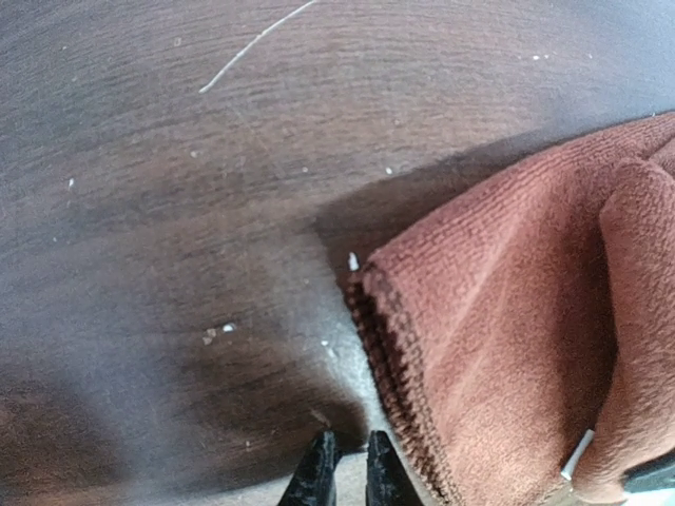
1. Compute the depth of point 506,448 in camera coordinates. Answer in m. Tell me briefly.
Measured from the camera, point 506,448 is 0.105 m away.
2. In this picture, how far from the camera is point 191,177? Answer in m. Answer in a sentence.
The estimated depth of point 191,177 from the camera is 0.072 m.
3. Depth reading at point 130,89? Answer in m. Answer in a sentence.
The distance from the camera to point 130,89 comes out to 0.064 m.
4. How far are point 130,89 and point 305,151 from each other? Answer in m. Tell me briefly.
The Euclidean distance from point 130,89 to point 305,151 measures 0.045 m.
5. How much is the distance from point 120,213 to point 191,177? Answer in m. Tell me briefly.
The distance separating point 120,213 and point 191,177 is roughly 0.019 m.
